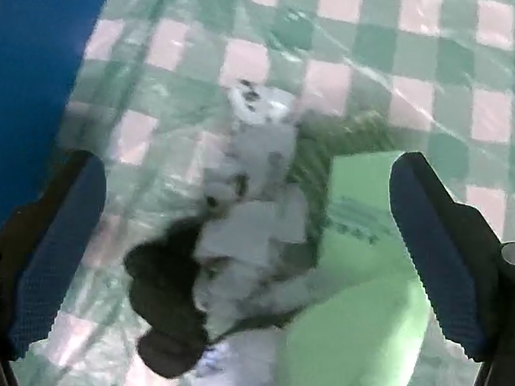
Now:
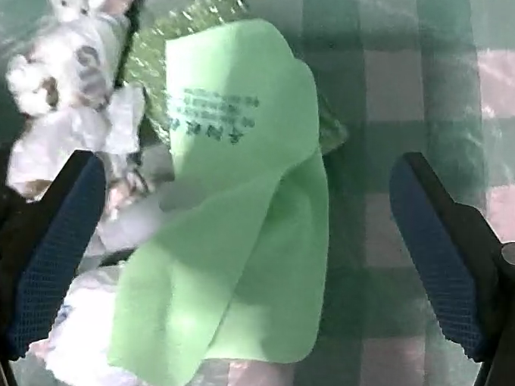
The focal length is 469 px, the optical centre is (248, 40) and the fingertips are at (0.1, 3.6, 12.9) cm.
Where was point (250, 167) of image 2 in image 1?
[382, 265]
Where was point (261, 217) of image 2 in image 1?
[389, 305]
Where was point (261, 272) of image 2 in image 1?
[382, 347]
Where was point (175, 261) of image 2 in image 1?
[322, 331]
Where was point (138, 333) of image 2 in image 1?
[289, 384]
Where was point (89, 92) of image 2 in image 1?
[270, 189]
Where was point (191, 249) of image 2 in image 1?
[335, 323]
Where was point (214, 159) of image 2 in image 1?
[356, 254]
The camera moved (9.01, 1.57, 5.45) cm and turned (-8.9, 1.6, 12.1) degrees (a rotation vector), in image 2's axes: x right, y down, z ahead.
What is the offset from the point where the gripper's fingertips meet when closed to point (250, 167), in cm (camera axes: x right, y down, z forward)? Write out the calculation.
In image 1: (382, 265)
Lens distortion: too large to triangulate
Depth ≈ 20.4 cm
Right of the camera ≈ 0.1 cm
Down from the camera ≈ 5.7 cm
From the fingertips = (right, down, depth) - fingertips = (0.1, 5.7, 20.4) - (0.1, 3.6, 12.9) = (0.0, 2.1, 7.5) cm
Between the fingers? no
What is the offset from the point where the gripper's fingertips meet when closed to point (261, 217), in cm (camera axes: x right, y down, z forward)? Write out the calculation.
In image 1: (389, 305)
Lens distortion: too large to triangulate
Depth ≈ 18.1 cm
Right of the camera ≈ 0.5 cm
Down from the camera ≈ 7.2 cm
From the fingertips = (right, down, depth) - fingertips = (0.5, 7.2, 18.1) - (0.1, 3.6, 12.9) = (0.4, 3.6, 5.2) cm
Between the fingers? no
